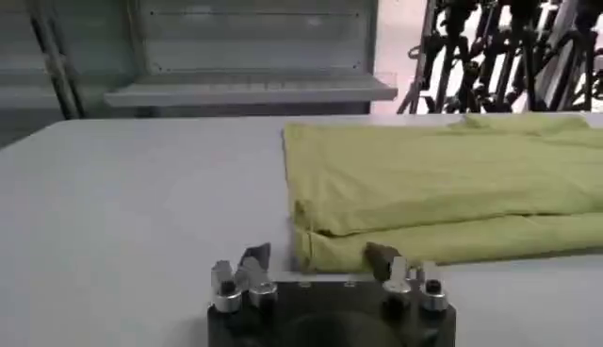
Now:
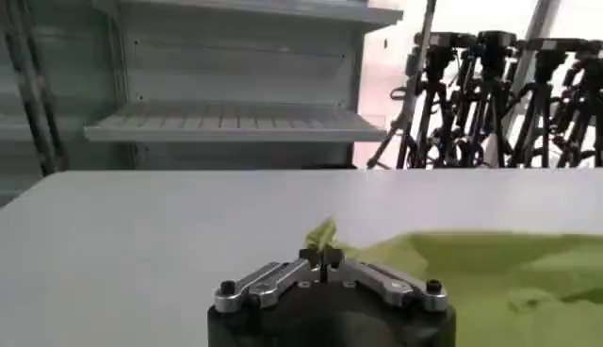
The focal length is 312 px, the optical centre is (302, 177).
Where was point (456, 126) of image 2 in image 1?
[479, 84]
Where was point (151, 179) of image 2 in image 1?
[146, 126]
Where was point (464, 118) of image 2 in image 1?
[488, 74]
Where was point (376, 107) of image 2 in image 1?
[394, 68]
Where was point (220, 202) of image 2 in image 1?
[203, 141]
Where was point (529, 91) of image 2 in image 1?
[570, 42]
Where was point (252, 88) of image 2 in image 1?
[266, 53]
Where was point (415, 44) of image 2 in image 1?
out of view
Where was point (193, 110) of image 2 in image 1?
[208, 77]
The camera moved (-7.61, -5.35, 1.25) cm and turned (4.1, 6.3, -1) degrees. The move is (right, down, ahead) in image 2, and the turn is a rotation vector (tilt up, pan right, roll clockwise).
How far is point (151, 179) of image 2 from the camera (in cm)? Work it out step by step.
Match in image 1: (146, 126)
Lens distortion: small
Without the rotation = (146, 126) rotated by (-4.1, -6.3, 1) degrees = (103, 143)
Disparity in x = 103 − 151 = -48 px
Pixels from centre = 103 − 302 = -199 px
Depth = (focal length × move right − pixels from centre × move ahead) ÷ disparity = (312 × (-7.61) − (-199) × 1.25) ÷ (-48) = (-2374.32 − (-248.75)) ÷ (-48) = -2125.57 ÷ (-48) = 44.3 cm
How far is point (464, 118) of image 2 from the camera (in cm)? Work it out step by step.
Match in image 1: (488, 74)
Lens distortion: small
Without the rotation = (488, 74) rotated by (-4.1, -6.3, 1) degrees = (443, 106)
Disparity in x = 443 − 464 = -21 px
Pixels from centre = 443 − 302 = 141 px
Depth = (focal length × move right − pixels from centre × move ahead) ÷ disparity = (312 × (-7.61) − 141 × 1.25) ÷ (-21) = (-2374.32 − 176.25) ÷ (-21) = -2550.57 ÷ (-21) = 121.5 cm
